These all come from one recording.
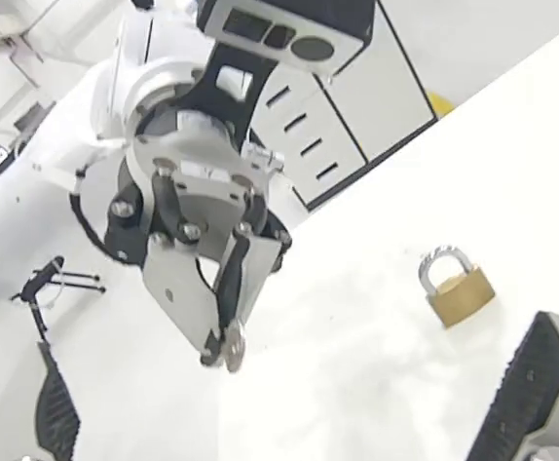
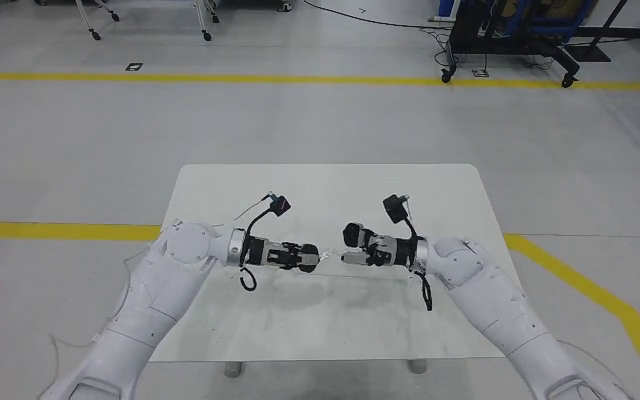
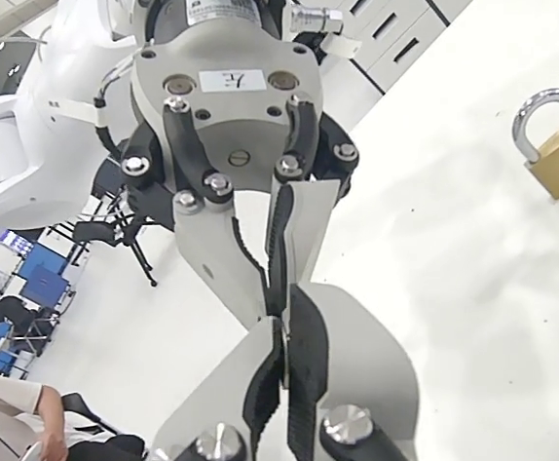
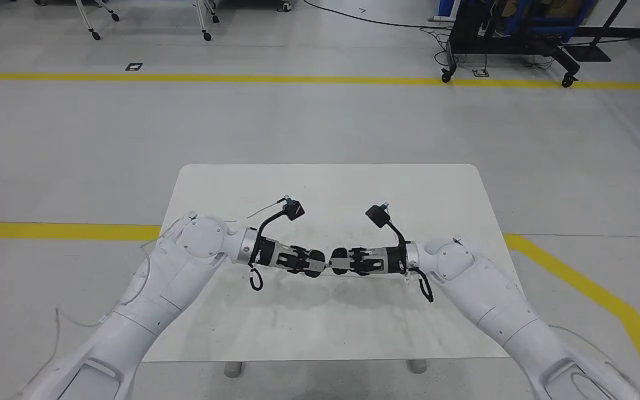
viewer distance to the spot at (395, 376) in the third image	9.0 cm
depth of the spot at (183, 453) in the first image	161.5 cm
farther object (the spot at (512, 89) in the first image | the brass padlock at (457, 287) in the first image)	the spot at (512, 89) in the first image
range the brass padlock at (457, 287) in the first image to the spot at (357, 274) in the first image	14.9 cm
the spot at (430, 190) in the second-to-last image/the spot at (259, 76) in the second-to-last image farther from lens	the spot at (430, 190) in the second-to-last image
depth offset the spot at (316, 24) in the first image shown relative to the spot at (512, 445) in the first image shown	10.8 cm
